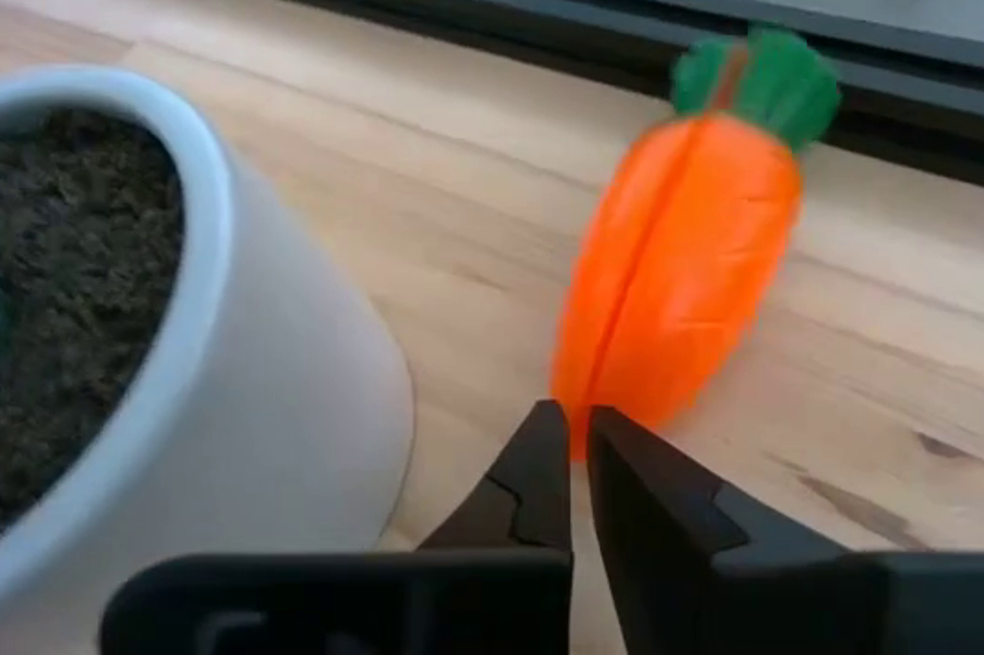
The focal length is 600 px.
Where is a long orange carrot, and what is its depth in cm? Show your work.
Location: (685, 240)
Endpoints: (599, 208), (767, 285)
Size in pixels = √((767 − 599)² + (285 − 208)²) = 185 px
True size ≈ 3.6 cm
Distance from the camera = focal length × true size ÷ size in pixels = 600 × 3.6 ÷ 185 = 11.7 cm
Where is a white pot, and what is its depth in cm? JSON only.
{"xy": [246, 458], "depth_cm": 7.8}
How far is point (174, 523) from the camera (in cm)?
7.0
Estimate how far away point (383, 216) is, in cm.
17.3
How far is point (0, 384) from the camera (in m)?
0.080
